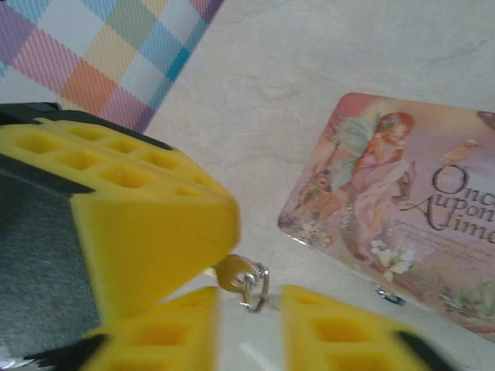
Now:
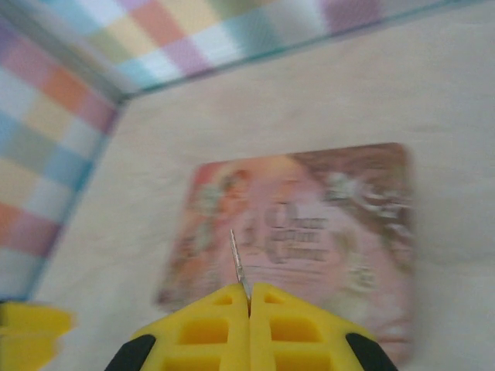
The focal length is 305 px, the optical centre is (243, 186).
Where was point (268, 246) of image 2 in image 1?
[425, 207]
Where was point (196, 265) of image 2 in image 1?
[330, 201]
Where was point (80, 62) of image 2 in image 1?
out of view
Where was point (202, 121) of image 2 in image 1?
[332, 31]
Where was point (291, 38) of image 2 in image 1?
out of view
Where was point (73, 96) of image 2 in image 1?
out of view
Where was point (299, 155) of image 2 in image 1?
[487, 116]
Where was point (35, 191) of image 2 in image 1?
[133, 69]
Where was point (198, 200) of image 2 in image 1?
[340, 133]
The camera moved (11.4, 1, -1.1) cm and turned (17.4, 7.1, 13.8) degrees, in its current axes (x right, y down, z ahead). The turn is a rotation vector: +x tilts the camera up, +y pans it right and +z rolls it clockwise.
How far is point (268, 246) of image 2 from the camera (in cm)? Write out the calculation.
In image 1: (425, 207)
Lens distortion: small
Corrected for the turn = (425, 207) rotated by (-17.4, -7.1, -13.8) degrees = (395, 259)
Shift in x = 395 - 268 = 127 px
Pixels from centre = 395 - 243 = 152 px
Depth = (focal length * move right - pixels from centre * move ahead) / shift = (305 * 11.4 - 152 * (-1.1)) / 127 = (3477 - (-167.2)) / 127 = 3644.2 / 127 = 28.7 cm
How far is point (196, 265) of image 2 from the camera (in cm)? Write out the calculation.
In image 1: (330, 201)
Lens distortion: small
Corrected for the turn = (330, 201) rotated by (-17.4, -7.1, -13.8) degrees = (306, 278)
Shift in x = 306 - 196 = 110 px
Pixels from centre = 306 - 243 = 63 px
Depth = (focal length * move right - pixels from centre * move ahead) / shift = (305 * 11.4 - 63 * (-1.1)) / 110 = (3477 - (-69.3)) / 110 = 3546.3 / 110 = 32.2 cm
